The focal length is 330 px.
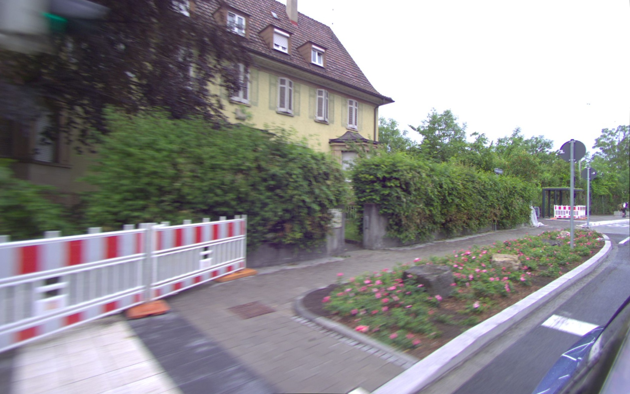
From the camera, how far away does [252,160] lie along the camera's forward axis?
6597 mm

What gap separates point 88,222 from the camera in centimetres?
490

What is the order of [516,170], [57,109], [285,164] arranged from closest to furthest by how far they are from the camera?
[285,164] < [57,109] < [516,170]

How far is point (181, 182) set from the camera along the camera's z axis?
516 cm

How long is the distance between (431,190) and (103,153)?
8.41m

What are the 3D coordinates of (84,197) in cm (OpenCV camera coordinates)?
(-330, 6, 475)

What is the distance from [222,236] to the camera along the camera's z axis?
5.46 metres

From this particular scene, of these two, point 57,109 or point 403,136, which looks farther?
point 403,136

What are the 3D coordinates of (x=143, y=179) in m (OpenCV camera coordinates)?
(-2.44, -0.20, 4.77)

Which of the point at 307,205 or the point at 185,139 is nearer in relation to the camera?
the point at 185,139

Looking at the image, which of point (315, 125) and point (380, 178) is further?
point (315, 125)

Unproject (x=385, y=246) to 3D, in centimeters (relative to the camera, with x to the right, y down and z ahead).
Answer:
(222, 150, 964)

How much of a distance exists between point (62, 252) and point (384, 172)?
7.56 meters

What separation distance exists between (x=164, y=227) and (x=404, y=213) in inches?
259

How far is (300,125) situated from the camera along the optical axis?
16.5 m

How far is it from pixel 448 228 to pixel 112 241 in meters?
10.9

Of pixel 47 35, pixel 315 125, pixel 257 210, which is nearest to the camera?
pixel 47 35

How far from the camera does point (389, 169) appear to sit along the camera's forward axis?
9.30 meters

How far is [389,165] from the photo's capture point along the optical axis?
30.2ft

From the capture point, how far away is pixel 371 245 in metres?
9.39

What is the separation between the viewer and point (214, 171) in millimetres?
5647

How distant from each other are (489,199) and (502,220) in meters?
2.56

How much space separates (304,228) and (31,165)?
761cm
